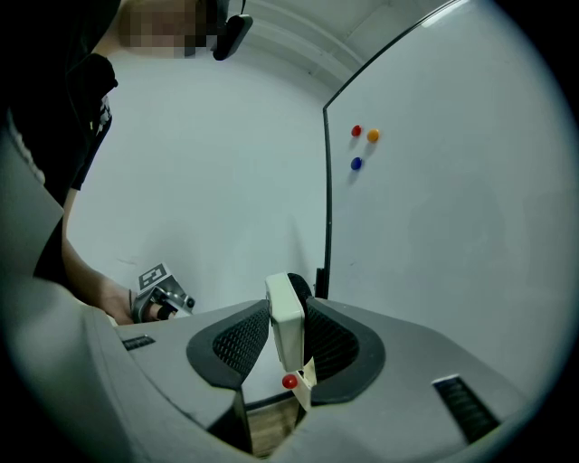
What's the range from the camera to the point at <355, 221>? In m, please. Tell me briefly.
The range from the camera to the point at <355, 221> is 0.238 metres.
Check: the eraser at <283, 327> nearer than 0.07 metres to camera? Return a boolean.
false
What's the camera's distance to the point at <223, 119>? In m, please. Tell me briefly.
In camera coordinates, the point at <223, 119> has a depth of 0.689 metres.
